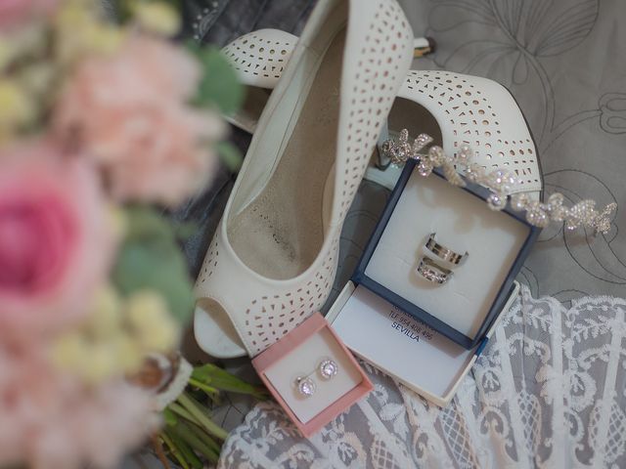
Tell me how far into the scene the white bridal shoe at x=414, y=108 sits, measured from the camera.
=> The depth is 0.55 m.
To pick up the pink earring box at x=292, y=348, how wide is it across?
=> Around 0.05 m across.
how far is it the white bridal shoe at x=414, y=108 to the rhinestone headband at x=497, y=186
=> approx 0.09 m
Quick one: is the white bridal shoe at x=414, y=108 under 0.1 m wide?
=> Yes.
